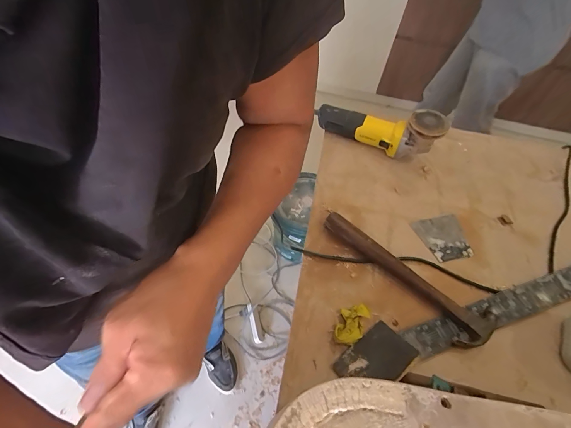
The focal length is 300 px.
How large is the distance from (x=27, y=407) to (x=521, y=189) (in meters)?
0.868

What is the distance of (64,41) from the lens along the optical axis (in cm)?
12.6

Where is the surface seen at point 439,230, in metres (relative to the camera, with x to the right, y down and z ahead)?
(0.309, 0.034, 0.601)

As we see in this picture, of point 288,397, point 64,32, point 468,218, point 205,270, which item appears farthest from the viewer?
point 468,218

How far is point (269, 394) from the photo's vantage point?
106.5cm

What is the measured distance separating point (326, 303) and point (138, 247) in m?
0.372

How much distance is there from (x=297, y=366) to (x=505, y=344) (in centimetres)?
34.1

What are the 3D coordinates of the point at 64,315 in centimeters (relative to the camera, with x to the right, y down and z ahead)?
(-16.0, 7.4, 21.7)

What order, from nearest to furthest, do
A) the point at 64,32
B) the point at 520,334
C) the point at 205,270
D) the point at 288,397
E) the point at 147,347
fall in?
the point at 64,32 < the point at 147,347 < the point at 205,270 < the point at 288,397 < the point at 520,334

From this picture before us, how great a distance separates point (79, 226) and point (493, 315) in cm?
56.9

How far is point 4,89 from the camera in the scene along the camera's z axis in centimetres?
12.4

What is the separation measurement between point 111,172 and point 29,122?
0.038 meters

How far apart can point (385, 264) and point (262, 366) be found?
806 millimetres

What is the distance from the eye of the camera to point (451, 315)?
48.4 cm

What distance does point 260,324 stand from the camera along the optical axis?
1.200 meters

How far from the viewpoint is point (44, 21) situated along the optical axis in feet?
0.395

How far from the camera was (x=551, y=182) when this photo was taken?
2.318ft

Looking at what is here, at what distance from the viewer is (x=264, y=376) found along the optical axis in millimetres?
1098

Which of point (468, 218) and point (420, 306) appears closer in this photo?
point (420, 306)

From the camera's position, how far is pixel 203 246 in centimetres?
24.5

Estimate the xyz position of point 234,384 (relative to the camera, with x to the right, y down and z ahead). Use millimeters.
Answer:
(-181, 598, 1052)

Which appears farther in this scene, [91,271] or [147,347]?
[147,347]

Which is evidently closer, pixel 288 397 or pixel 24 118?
pixel 24 118
